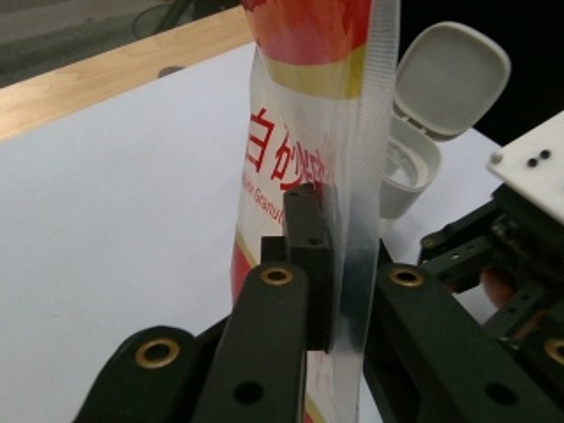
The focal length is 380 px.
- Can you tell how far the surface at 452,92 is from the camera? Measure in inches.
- Maybe 11.6 inches.
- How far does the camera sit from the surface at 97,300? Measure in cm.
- Roughly 26.6 centimeters.
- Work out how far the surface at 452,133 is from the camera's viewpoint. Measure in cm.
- Maybe 30.9 centimeters.
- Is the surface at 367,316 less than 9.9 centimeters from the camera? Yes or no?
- Yes
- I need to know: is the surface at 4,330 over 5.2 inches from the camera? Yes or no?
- Yes
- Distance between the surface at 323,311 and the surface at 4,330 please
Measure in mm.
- 248 millimeters
